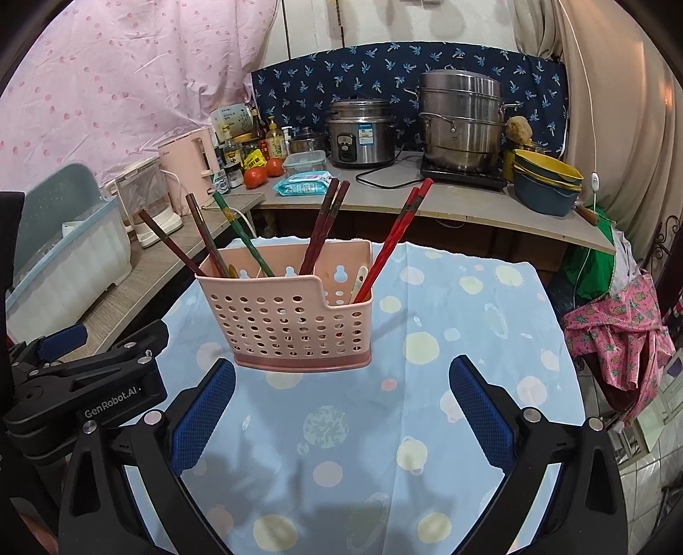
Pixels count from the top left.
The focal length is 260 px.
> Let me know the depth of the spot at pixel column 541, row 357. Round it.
~30 cm
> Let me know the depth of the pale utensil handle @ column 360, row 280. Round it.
~31 cm
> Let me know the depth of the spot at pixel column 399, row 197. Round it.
~67 cm
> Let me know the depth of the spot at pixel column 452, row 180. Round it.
~72 cm
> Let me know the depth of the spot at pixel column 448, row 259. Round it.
~48 cm
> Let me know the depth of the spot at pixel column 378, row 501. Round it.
~20 cm
